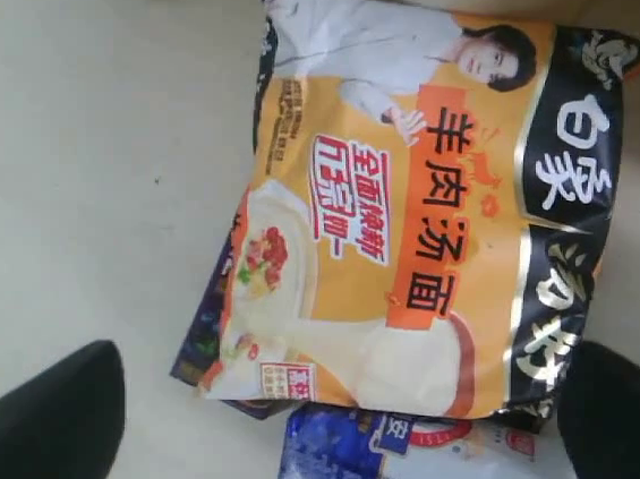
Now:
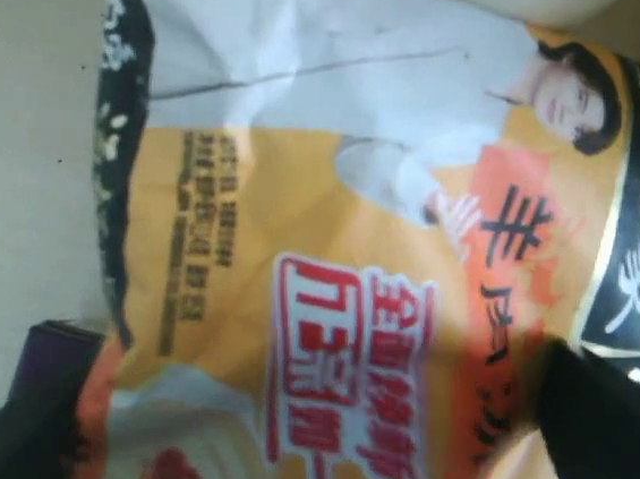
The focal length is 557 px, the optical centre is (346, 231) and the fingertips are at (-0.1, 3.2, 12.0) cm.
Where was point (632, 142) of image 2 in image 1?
[545, 85]
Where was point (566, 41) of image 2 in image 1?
[493, 24]
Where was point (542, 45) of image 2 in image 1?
[466, 29]
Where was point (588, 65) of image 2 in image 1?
[510, 38]
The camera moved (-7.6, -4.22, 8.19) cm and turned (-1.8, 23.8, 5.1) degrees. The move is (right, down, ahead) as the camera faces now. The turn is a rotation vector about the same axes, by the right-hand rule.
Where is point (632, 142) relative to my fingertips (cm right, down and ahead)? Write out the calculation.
In image 1: (545, 85)
Lens distortion: small
Without the rotation = (545, 85) rotated by (1.8, -23.8, -5.1) degrees = (293, 68)
Parallax in x = 293 − 632 = -339 px
Pixels from centre = 293 − 346 = -53 px
Depth = (focal length × move right − pixels from centre × move ahead) / parallax = (557 × (-7.6) − (-53) × 8.19) / (-339) = (-4233.2 − (-434.07)) / (-339) = -3799.13 / (-339) = 11.2 cm
Right of the camera = (x − centre x) × depth / focal length = (632 − 346) × 11.2 / 557 = 5.8 cm
Down from the camera = (y − centre y) × depth / focal length = (142 − 231) × 11.2 / 557 = -1.8 cm
Offset = (right, down, depth) − fingertips = (5.8, -1.8, 11.2) − (-0.1, 3.2, 12.0) = (5.9, -5.0, -0.8) cm
If I closed now, would that point be between the fingertips? no
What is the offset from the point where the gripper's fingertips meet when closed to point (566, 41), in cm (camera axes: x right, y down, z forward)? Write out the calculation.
In image 1: (493, 24)
Lens distortion: small
Without the rotation = (493, 24) rotated by (1.8, -23.8, -5.1) degrees = (238, 5)
Parallax in x = 238 − 566 = -328 px
Pixels from centre = 238 − 346 = -108 px
Depth = (focal length × move right − pixels from centre × move ahead) / parallax = (557 × (-7.6) − (-108) × 8.19) / (-328) = (-4233.2 − (-884.52)) / (-328) = -3348.68 / (-328) = 10.2 cm
Right of the camera = (x − centre x) × depth / focal length = (566 − 346) × 10.2 / 557 = 4.0 cm
Down from the camera = (y − centre y) × depth / focal length = (41 − 231) × 10.2 / 557 = -3.5 cm
Offset = (right, down, depth) − fingertips = (4.0, -3.5, 10.2) − (-0.1, 3.2, 12.0) = (4.1, -6.7, -1.8) cm
If I closed now, would that point be between the fingertips? no
